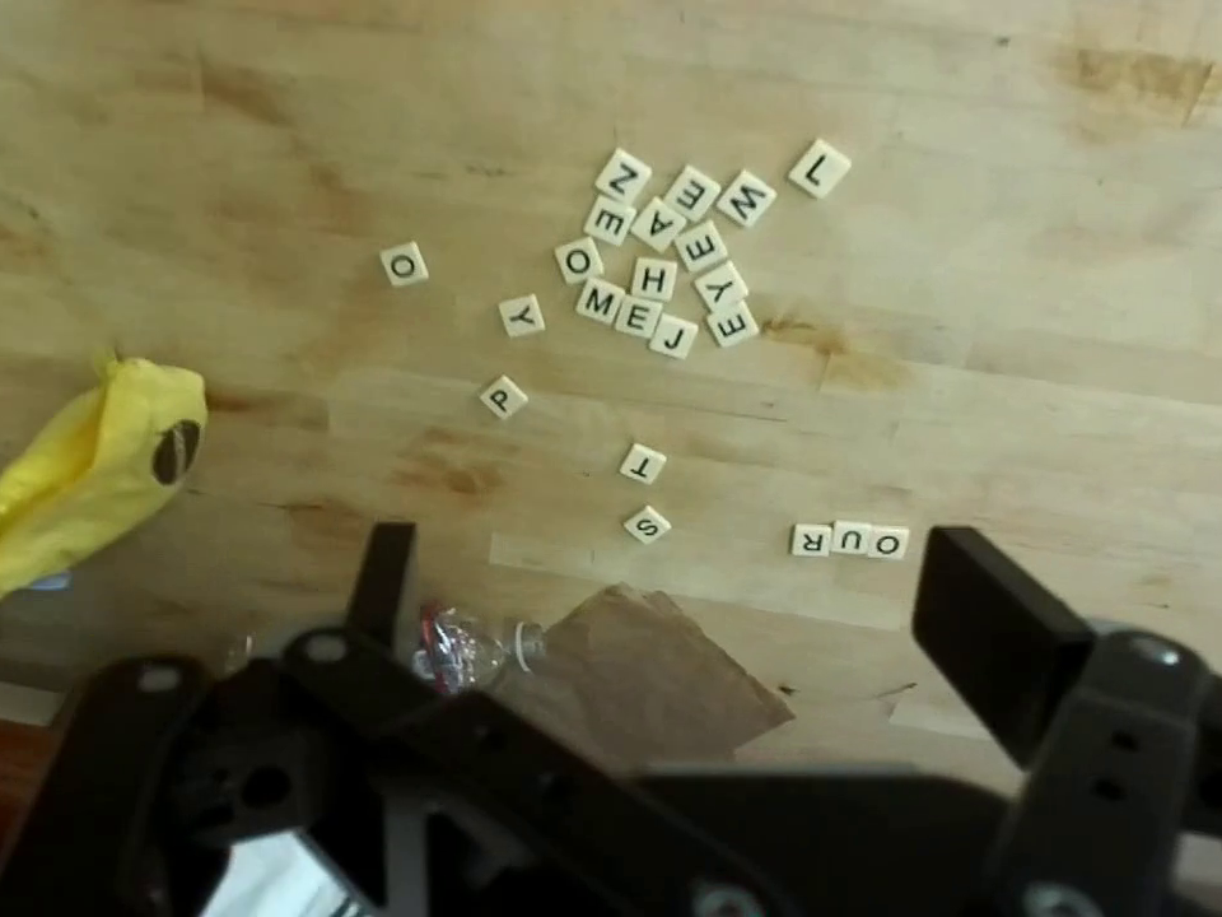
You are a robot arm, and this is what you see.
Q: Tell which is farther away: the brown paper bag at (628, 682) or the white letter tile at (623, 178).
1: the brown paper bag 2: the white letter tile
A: 1: the brown paper bag
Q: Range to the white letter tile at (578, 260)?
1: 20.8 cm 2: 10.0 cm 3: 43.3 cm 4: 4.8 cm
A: 3: 43.3 cm
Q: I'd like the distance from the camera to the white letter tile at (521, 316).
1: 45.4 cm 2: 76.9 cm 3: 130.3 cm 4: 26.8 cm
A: 1: 45.4 cm
